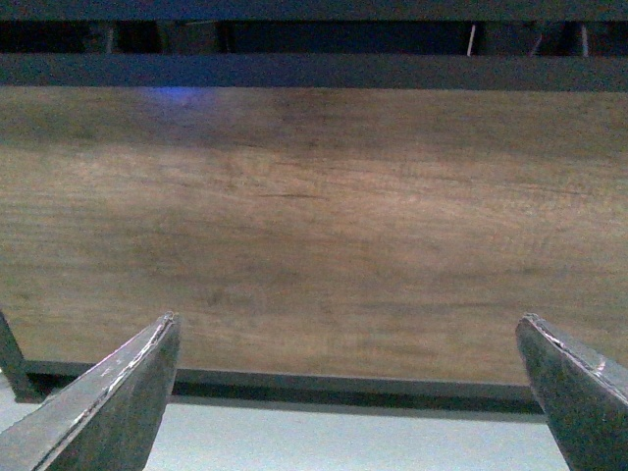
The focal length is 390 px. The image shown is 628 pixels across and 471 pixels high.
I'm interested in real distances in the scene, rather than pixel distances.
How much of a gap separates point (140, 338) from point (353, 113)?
0.335 m

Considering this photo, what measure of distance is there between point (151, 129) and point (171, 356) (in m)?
0.360

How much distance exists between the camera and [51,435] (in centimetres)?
6.1

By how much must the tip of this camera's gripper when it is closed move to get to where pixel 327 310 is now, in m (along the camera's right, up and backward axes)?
(0.009, -0.070, -0.412)

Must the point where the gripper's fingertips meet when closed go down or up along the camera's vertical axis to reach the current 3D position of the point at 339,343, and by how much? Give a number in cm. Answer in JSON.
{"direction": "down", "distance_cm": 12.4}

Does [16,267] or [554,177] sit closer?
[554,177]

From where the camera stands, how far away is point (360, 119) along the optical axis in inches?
15.01

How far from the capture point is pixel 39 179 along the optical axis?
431 mm

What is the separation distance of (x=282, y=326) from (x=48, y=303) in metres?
0.318

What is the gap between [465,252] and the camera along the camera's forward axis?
452 millimetres

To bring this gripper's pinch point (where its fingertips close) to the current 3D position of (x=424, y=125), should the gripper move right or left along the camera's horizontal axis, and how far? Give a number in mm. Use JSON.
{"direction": "right", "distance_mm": 100}

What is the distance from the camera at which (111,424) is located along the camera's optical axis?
0.236 ft

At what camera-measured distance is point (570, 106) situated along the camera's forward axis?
1.200ft

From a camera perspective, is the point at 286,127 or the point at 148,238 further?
the point at 148,238

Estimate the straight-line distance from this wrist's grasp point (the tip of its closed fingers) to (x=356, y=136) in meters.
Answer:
0.317

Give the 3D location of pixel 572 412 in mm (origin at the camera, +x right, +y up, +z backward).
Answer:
(54, -36, -82)

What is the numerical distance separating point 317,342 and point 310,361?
0.037m

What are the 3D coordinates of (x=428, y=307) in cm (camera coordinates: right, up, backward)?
(14.5, -8.6, -49.8)

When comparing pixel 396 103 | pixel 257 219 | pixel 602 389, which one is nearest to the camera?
pixel 602 389

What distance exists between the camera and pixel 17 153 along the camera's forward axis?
1.368 feet

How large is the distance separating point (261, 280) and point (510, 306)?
315 millimetres

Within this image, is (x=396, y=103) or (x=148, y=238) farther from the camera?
(x=148, y=238)

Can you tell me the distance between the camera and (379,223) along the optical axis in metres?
0.438

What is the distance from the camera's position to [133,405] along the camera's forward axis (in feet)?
0.257

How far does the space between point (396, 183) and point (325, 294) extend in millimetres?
172

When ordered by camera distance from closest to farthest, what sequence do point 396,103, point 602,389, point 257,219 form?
1. point 602,389
2. point 396,103
3. point 257,219

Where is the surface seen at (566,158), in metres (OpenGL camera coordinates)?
(0.254, 0.082, -0.390)
